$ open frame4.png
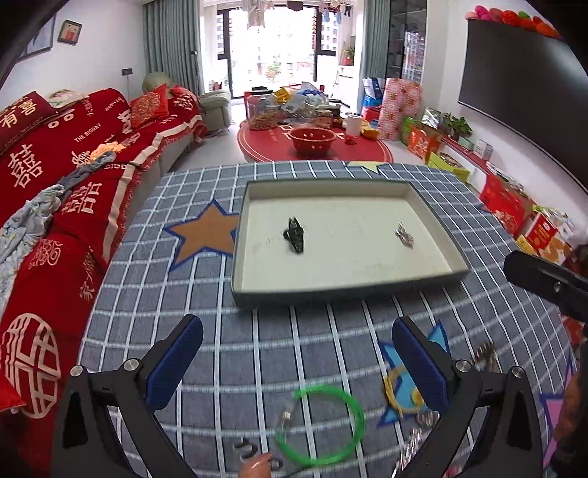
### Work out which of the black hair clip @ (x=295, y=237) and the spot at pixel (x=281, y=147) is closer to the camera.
the black hair clip @ (x=295, y=237)

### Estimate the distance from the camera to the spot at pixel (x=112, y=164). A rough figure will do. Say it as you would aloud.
thirty-one inches

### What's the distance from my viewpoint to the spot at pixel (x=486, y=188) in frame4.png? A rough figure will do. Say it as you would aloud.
forty-seven inches

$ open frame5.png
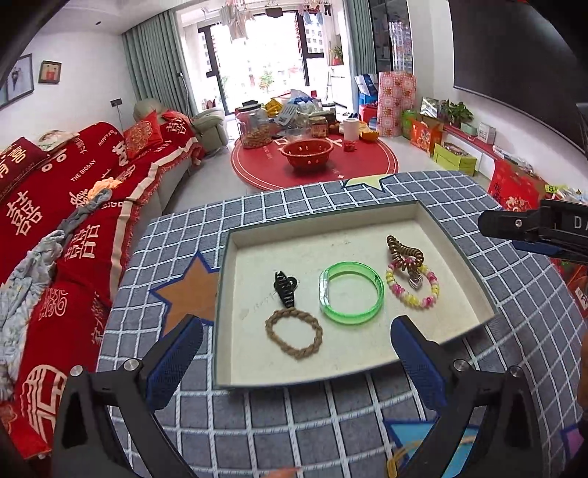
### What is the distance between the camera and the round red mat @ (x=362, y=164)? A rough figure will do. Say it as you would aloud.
twenty-nine inches

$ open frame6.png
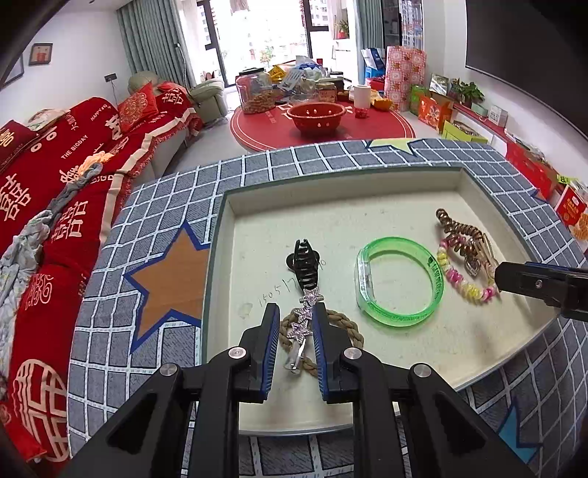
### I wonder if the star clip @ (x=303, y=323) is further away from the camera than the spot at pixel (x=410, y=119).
no

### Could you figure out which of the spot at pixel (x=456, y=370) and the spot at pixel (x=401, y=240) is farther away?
the spot at pixel (x=401, y=240)

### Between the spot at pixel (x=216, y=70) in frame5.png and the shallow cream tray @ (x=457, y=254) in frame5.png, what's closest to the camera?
the shallow cream tray @ (x=457, y=254) in frame5.png

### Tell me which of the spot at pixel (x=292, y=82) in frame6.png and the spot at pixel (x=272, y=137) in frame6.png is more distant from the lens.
the spot at pixel (x=292, y=82) in frame6.png

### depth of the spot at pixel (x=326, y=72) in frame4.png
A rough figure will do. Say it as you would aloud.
one hundred thirty-seven inches

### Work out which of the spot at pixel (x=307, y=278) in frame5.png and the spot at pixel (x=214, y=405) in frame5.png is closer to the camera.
the spot at pixel (x=214, y=405) in frame5.png

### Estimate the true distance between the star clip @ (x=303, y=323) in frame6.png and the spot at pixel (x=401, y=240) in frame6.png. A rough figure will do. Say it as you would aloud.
four inches

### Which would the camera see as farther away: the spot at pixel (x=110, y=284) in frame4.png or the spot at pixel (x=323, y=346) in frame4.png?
the spot at pixel (x=110, y=284) in frame4.png

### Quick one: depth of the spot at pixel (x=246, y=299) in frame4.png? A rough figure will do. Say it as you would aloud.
eight inches

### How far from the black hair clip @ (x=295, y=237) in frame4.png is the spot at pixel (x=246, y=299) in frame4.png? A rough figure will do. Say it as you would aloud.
four inches

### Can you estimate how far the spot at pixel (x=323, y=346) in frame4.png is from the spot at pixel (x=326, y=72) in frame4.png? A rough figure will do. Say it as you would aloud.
one hundred ninety-four inches

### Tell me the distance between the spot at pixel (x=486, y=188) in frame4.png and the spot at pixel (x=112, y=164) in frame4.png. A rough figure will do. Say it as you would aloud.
ninety-three inches

